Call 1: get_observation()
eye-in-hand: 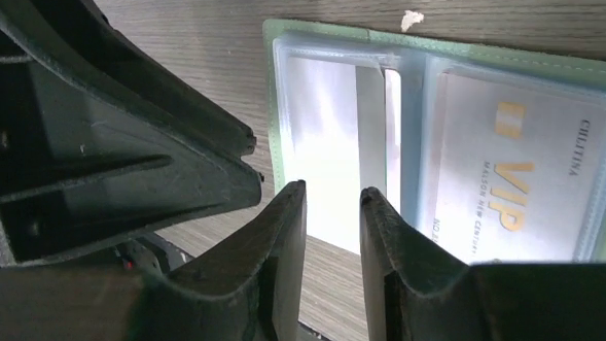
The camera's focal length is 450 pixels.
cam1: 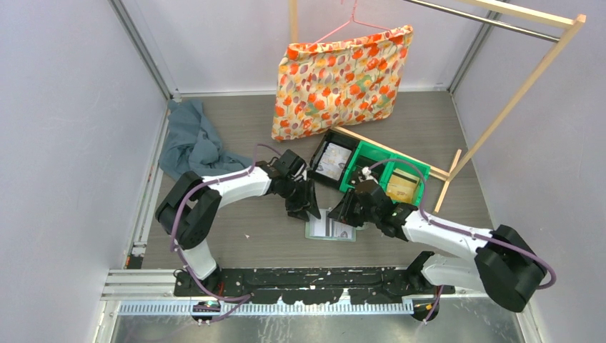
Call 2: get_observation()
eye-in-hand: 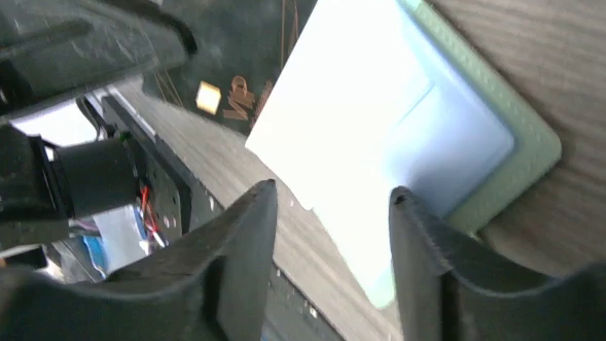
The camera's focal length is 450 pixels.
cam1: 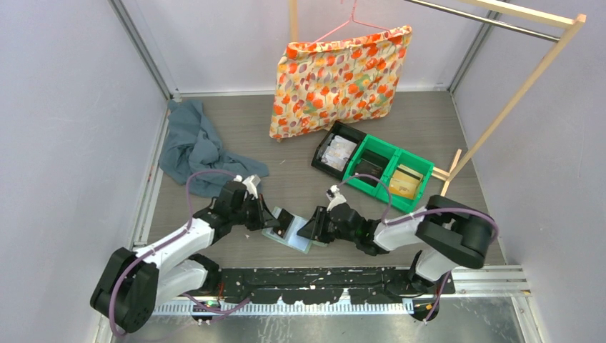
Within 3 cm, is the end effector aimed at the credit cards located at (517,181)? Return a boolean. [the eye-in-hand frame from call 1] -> False
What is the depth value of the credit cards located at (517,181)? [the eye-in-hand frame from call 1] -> Approximately 14.6 cm.
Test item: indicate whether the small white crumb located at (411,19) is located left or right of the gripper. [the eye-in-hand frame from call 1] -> Going by the photo, right.
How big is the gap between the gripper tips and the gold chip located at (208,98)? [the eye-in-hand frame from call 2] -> I estimate 7.2 cm.
